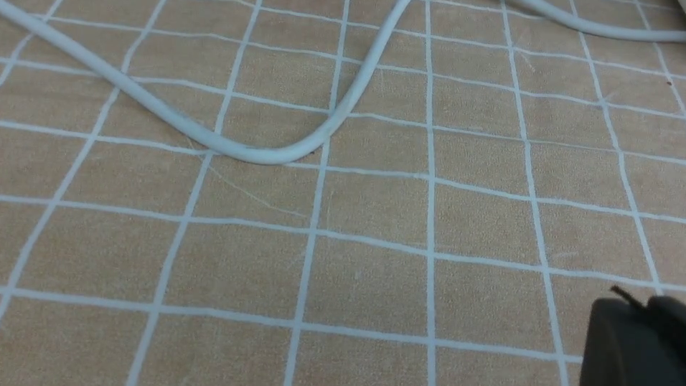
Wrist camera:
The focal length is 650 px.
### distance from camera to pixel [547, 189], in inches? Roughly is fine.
The camera sees pixel [547, 189] at a depth of 12 inches.

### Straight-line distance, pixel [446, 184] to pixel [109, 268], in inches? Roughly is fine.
The distance from pixel [446, 184] to pixel [109, 268] is 6 inches.

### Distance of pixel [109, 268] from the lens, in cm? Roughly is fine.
From the viewpoint of this photo, pixel [109, 268] is 24 centimeters away.

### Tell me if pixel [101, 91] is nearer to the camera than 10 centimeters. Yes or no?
No.

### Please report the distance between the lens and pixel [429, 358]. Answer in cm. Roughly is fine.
Pixel [429, 358] appears at a camera distance of 23 centimeters.

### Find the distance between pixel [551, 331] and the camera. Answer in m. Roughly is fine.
Seen from the camera, pixel [551, 331] lies at a depth of 0.24 meters.

